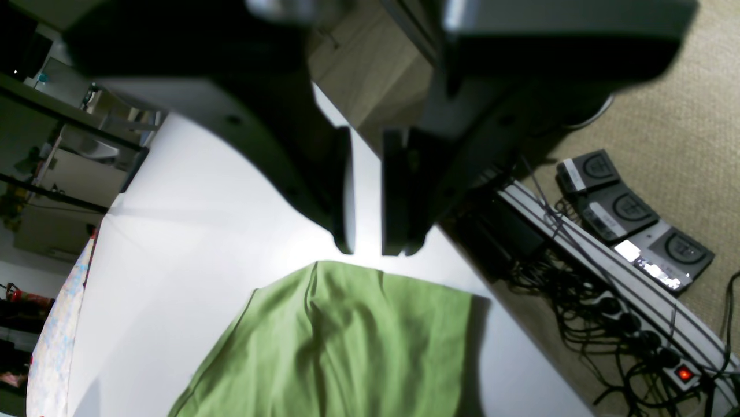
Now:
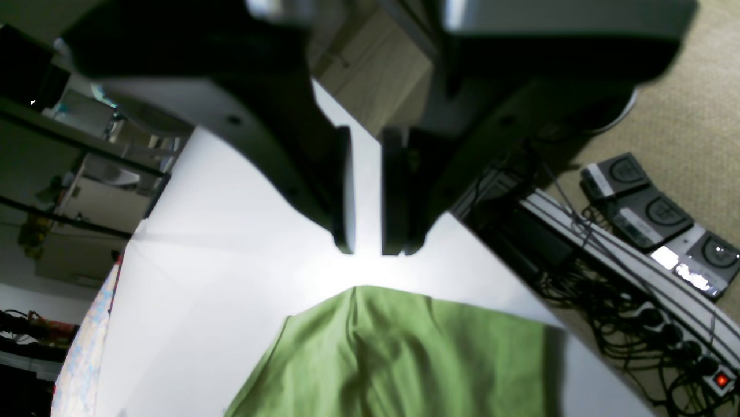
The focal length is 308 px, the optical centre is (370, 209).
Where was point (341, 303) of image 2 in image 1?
[304, 277]
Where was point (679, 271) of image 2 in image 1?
[640, 264]
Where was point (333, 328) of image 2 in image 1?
[295, 299]
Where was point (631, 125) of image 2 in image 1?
[607, 123]
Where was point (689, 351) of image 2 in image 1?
[647, 341]
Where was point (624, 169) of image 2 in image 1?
[596, 165]
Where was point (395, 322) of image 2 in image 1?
[350, 293]
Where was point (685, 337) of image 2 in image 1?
[644, 327]
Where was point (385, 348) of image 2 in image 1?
[339, 317]
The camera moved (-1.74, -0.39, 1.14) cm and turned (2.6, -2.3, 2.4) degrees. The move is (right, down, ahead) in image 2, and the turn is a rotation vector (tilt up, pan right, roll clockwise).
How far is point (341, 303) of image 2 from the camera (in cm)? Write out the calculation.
Same point in image 1: (304, 277)
Lens distortion: small
Corrected for the turn = (304, 277) rotated by (-2.6, 2.3, -2.4) degrees = (319, 294)
Parallax in x = 319 - 341 = -22 px
Pixels from centre = 319 - 370 = -51 px
Depth = (focal length * move right - pixels from centre * move ahead) / parallax = (308 * (-1.74) - (-51) * 1.14) / (-22) = (-535.92 - (-58.14)) / (-22) = -477.78 / (-22) = 21.7 cm
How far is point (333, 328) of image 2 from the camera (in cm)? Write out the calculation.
Same point in image 1: (295, 299)
Lens distortion: small
Corrected for the turn = (295, 299) rotated by (-2.6, 2.3, -2.4) degrees = (311, 316)
Parallax in x = 311 - 333 = -22 px
Pixels from centre = 311 - 370 = -59 px
Depth = (focal length * move right - pixels from centre * move ahead) / parallax = (308 * (-1.74) - (-59) * 1.14) / (-22) = (-535.92 - (-67.26)) / (-22) = -468.66 / (-22) = 21.3 cm
